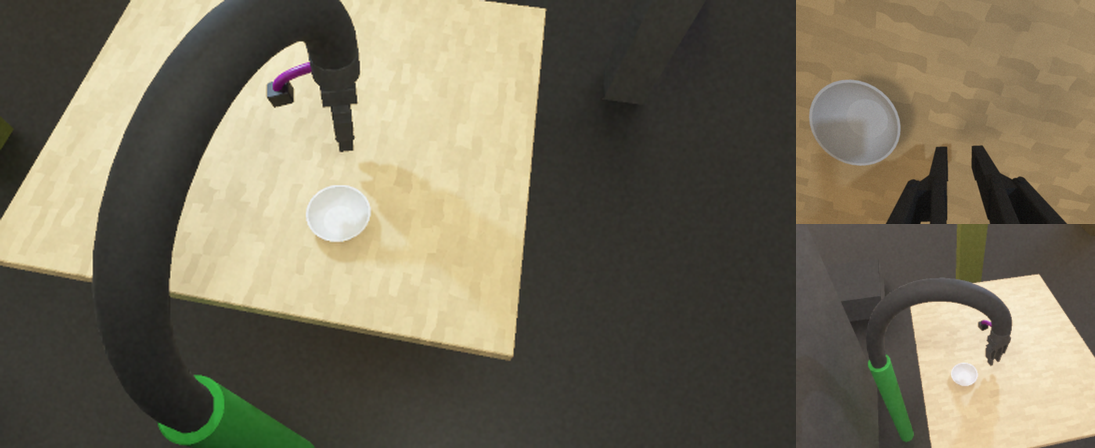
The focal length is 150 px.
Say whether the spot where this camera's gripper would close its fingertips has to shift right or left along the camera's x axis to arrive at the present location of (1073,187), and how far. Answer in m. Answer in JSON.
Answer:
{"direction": "right", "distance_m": 0.180}

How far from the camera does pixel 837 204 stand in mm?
225

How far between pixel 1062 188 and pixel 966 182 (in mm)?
147

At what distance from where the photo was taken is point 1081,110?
0.634 ft

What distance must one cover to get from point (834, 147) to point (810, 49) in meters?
0.121

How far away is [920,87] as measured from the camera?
18.5 cm

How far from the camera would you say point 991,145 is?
0.204m

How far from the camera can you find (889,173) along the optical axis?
213mm

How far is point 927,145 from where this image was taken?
0.668 feet

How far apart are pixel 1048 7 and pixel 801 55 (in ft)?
0.967

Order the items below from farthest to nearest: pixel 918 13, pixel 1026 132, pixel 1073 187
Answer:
1. pixel 1073 187
2. pixel 1026 132
3. pixel 918 13

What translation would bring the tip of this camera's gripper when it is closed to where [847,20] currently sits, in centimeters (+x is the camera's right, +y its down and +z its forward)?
(-12.5, -14.8, 2.8)

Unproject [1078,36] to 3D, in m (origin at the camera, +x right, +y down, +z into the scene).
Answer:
(0.157, -0.089, 0.173)

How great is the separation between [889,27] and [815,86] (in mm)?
120

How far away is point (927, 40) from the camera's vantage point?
17.3cm

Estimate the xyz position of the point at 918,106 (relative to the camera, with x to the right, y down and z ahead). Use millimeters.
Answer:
(-35, -8, 191)

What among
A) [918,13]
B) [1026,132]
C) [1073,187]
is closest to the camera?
[918,13]

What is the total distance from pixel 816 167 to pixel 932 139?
0.173m

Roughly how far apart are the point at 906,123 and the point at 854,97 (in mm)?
70

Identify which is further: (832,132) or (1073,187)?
(1073,187)

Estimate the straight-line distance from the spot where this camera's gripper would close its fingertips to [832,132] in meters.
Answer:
0.160

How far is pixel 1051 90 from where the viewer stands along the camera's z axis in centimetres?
18.7

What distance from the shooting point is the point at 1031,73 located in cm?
18.2

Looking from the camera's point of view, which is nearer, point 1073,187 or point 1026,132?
point 1026,132

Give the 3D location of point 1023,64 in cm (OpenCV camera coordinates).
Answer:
(9.6, -5.8, 18.0)
